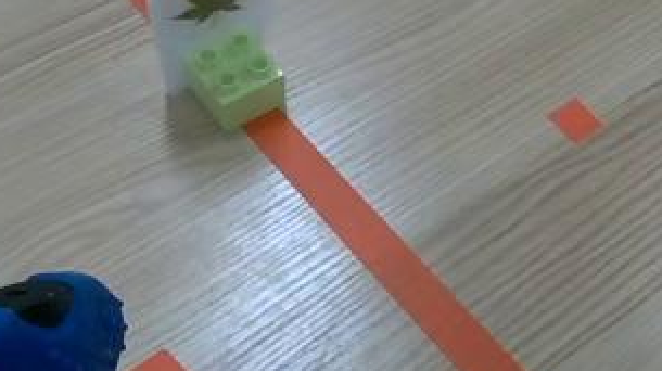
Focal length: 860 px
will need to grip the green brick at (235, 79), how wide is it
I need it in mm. roughly 36 mm
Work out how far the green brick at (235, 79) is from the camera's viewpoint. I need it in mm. It's about 364 mm away.
